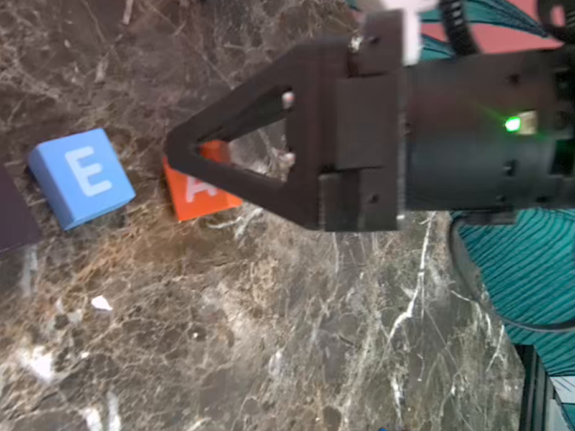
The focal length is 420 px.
- In which direction, left or right, would the blue cube at (x=75, y=165) travel across the frame if it were brought toward the middle?
- right
- Bucketing x into two bins where bin 0 is the left half, which does the blue cube at (x=75, y=165) fall in, column 1 or column 0?
- column 0
